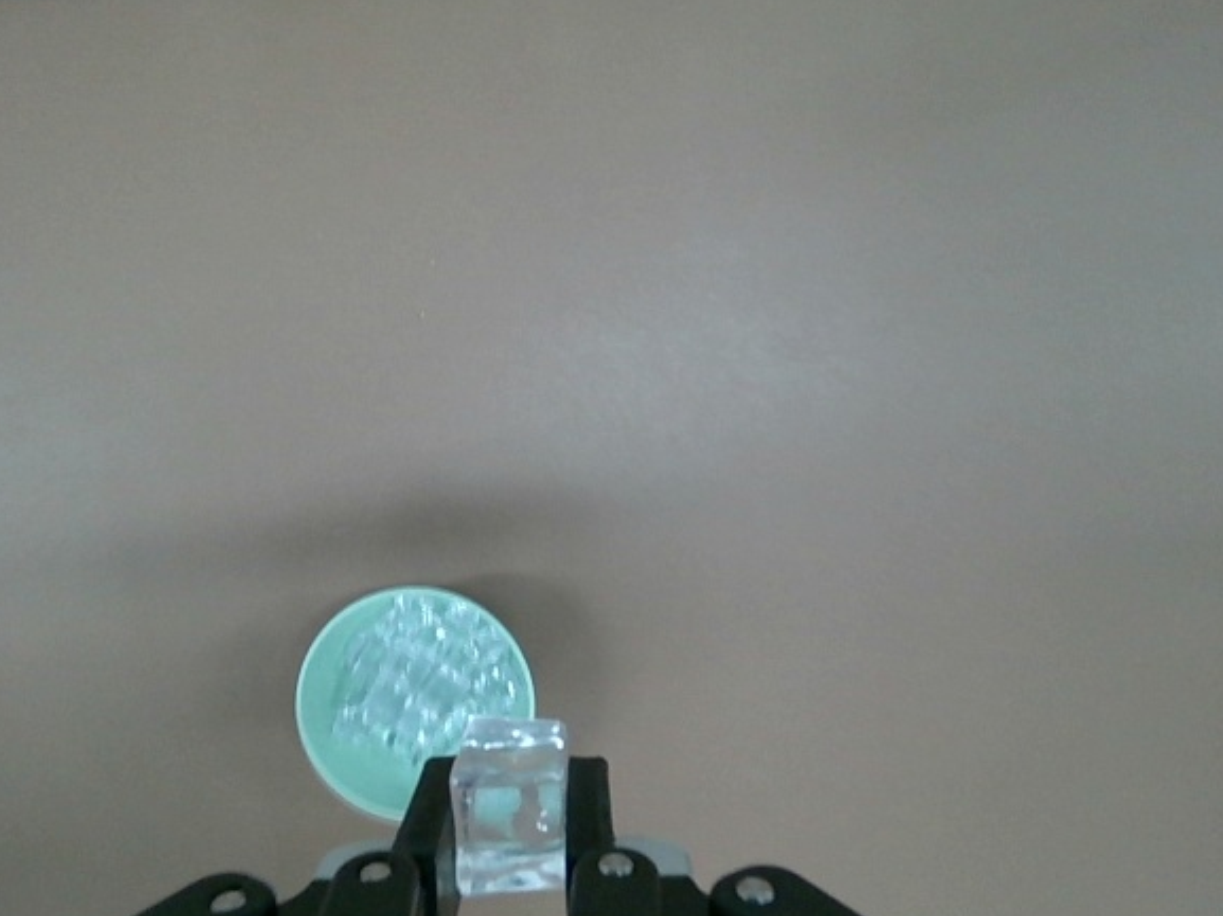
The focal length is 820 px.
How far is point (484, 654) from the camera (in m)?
0.480
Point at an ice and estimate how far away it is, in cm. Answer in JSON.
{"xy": [509, 774], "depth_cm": 14.4}
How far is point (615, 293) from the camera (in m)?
0.494
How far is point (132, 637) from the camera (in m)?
0.510
